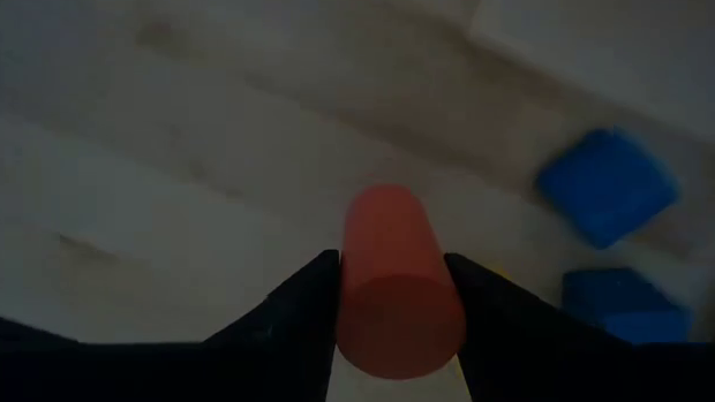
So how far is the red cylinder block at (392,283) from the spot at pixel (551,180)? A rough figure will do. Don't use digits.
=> Four inches.
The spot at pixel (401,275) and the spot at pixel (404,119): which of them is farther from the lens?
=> The spot at pixel (404,119).
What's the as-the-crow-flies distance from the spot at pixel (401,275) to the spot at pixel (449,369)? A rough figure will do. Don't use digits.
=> Five inches.
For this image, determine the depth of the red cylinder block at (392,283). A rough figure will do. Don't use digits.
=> Three inches.
